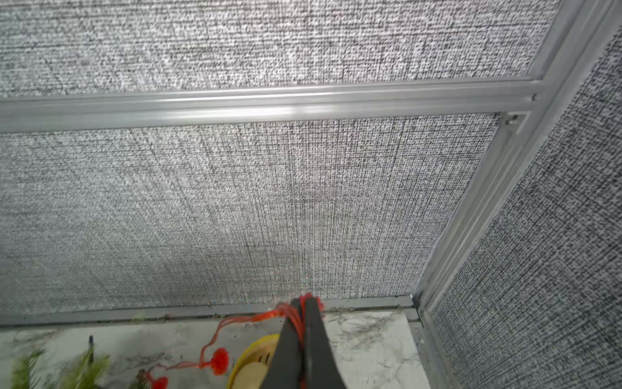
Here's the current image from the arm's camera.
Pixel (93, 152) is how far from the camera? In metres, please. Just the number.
0.296

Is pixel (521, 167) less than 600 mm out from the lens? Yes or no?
Yes.

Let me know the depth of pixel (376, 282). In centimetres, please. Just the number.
46.1

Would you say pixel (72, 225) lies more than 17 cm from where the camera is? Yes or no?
Yes.

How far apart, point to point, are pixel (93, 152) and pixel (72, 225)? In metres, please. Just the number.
0.183

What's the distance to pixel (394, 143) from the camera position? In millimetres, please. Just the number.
286

